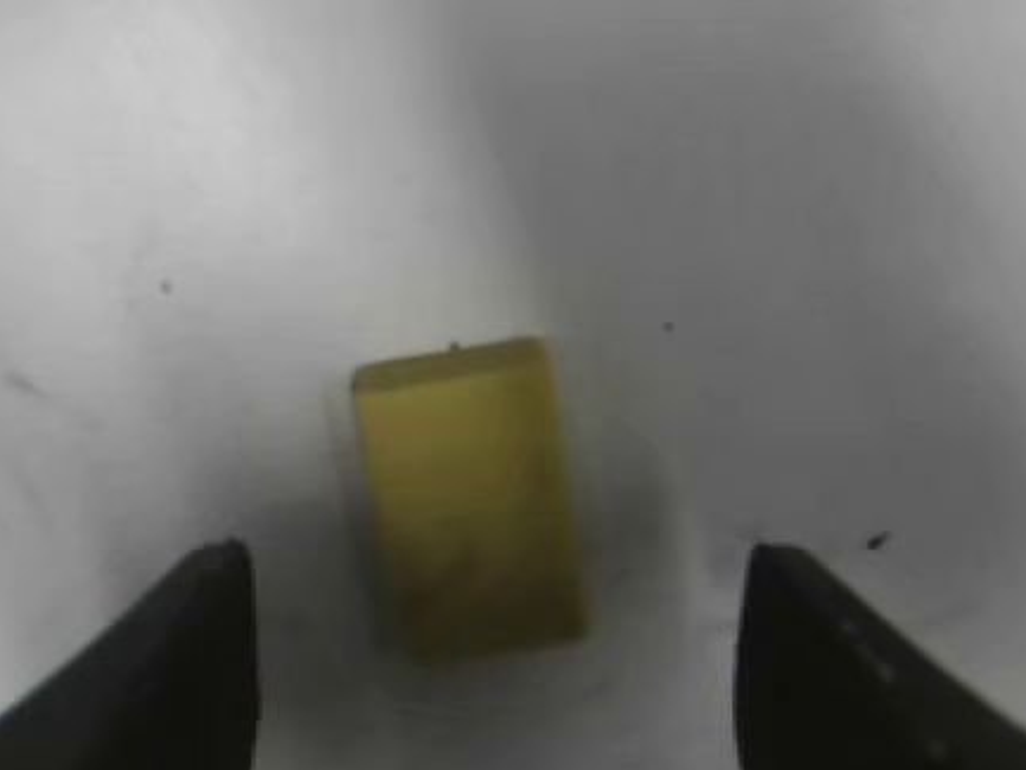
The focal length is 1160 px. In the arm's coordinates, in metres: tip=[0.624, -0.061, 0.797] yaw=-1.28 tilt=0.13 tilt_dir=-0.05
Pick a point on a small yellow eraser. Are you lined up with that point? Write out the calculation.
Small yellow eraser: pixel (465, 493)
Where the gripper would land: (484, 557)
Gap right in the image ≈ -0.002 m
Gap up in the image ≈ 0.008 m
Image right, in the arm's axes = (cos(yaw), sin(yaw)) = (cos(-1.28), sin(-1.28)) = (0.287, -0.958)
Image up, in the arm's axes = (-sin(yaw), cos(yaw)) = (0.958, 0.287)
Move = gap right × image right + gap up × image up = -0.002 × (0.287, -0.958) + 0.008 × (0.958, 0.287) = (0.007, 0.004) m
New position = tip + move = (0.624, -0.061) + (0.007, 0.004) = (0.631, -0.057) m
Distance to move = √(0.007² + 0.004²) = 0.008 m
Lined up (within 0.02 m)? 0.008 < 0.02, so yes
